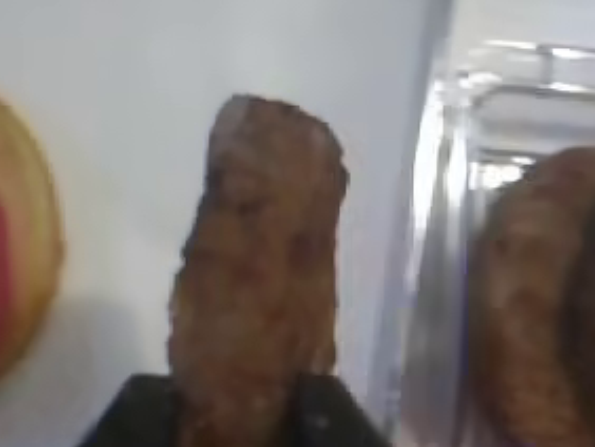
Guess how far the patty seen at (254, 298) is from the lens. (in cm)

11.3

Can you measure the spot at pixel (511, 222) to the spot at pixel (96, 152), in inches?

4.5

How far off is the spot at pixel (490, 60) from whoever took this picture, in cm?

30.0

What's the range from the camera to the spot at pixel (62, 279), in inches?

11.1

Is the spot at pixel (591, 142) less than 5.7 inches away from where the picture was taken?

no

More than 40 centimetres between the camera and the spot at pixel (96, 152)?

no

